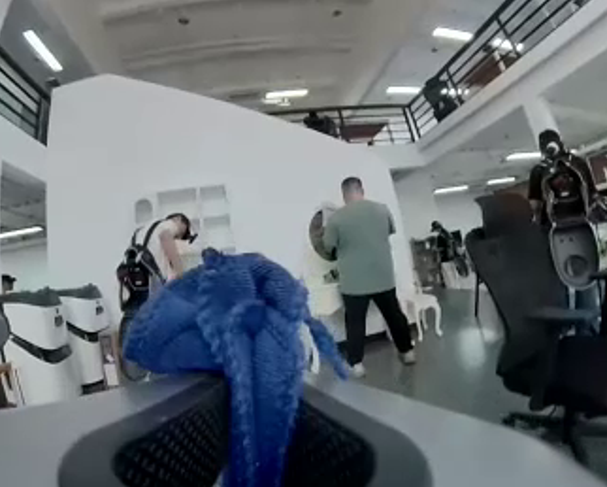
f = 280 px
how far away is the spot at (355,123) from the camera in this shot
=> Relative to the camera, the spot at (355,123) sits at a depth of 17.0ft.
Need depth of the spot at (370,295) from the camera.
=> The depth at the spot at (370,295) is 7.8ft.
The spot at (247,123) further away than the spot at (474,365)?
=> Yes.
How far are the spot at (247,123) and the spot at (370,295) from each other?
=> Going straight from the spot at (247,123) to the spot at (370,295) covers 7.3ft.
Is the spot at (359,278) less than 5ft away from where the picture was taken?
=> No.
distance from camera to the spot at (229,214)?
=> Seen from the camera, the spot at (229,214) lies at a depth of 9.2ft.
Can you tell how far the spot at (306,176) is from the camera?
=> The distance between the camera and the spot at (306,176) comes out to 10.3ft.
